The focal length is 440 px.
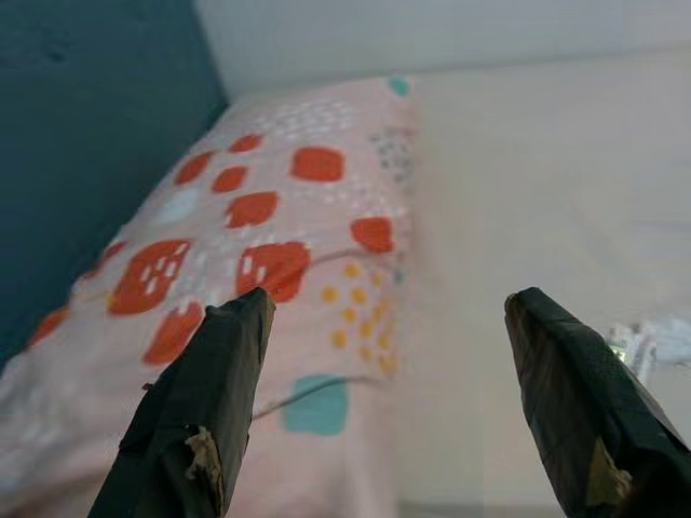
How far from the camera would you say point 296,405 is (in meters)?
0.296

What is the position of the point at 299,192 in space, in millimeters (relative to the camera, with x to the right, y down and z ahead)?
(-47, -61, 442)

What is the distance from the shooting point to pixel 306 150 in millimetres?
495

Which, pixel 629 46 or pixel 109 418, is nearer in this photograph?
pixel 109 418

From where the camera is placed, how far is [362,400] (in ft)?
1.026

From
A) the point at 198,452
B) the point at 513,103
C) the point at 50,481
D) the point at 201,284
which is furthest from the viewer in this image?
the point at 513,103

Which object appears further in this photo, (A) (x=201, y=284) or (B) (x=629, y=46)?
(B) (x=629, y=46)

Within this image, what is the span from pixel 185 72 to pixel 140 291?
2.106ft

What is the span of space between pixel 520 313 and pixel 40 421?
1.166 feet

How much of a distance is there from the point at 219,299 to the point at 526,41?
867 millimetres

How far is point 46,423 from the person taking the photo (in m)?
0.310

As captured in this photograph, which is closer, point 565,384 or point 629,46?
point 565,384

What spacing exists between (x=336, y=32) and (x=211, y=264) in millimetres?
710

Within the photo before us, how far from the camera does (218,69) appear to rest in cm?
97.4

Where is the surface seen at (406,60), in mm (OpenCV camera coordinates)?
(130, -413, 935)

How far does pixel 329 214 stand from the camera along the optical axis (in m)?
0.424

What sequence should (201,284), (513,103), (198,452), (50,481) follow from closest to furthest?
(198,452) < (50,481) < (201,284) < (513,103)

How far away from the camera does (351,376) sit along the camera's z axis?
0.318 m

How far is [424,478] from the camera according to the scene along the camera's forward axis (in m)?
0.382

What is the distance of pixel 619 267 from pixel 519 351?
1.569ft

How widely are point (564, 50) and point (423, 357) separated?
0.792 metres

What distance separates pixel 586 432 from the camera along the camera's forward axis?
0.224 feet

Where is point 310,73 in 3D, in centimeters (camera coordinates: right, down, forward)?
(-7.9, -39.8, 96.5)
